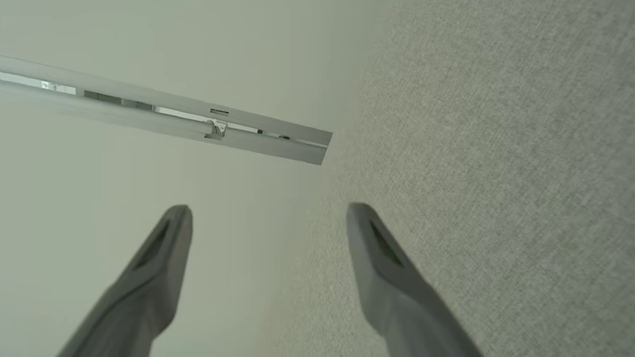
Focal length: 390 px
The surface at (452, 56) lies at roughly 0.257 meters from the camera.
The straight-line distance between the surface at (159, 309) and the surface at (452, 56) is 0.236 meters.
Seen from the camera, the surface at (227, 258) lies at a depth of 0.921 meters.
